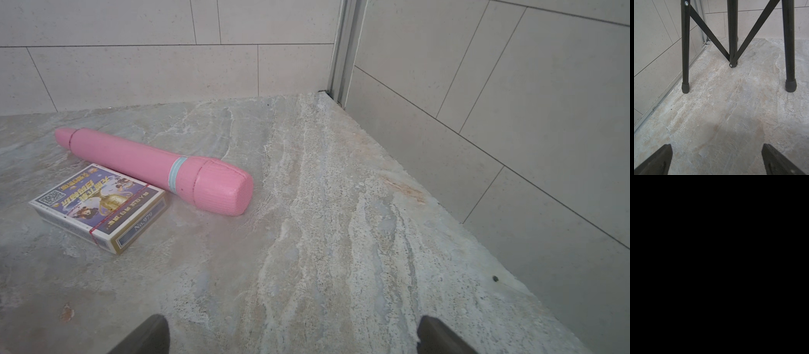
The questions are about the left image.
Along the line the hand is pointing, how far ahead of the fingertips does the small card box near (100, 207) lie? Say it as you would aloud.
Answer:
twelve centimetres
How far away from the fingertips is the pink tube near (158, 170)? Say it as you would aloud.
Answer:
twenty centimetres
how much to nudge the hand left or right for the small card box near (100, 207)
Say it as you would aloud.
Answer:
left sixteen centimetres
